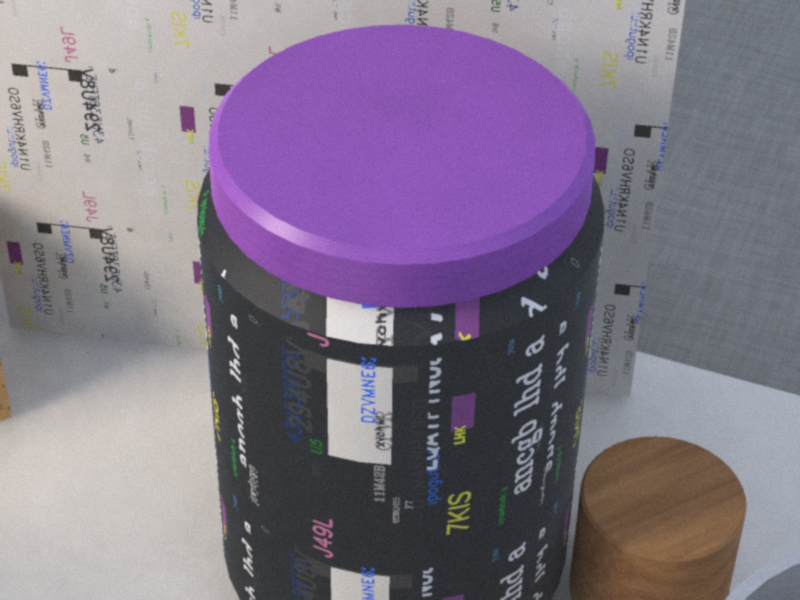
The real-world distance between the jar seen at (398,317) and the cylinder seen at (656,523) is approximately 0.103 metres.
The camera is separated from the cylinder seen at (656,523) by 0.425 metres.
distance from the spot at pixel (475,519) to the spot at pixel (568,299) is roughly 0.057 metres
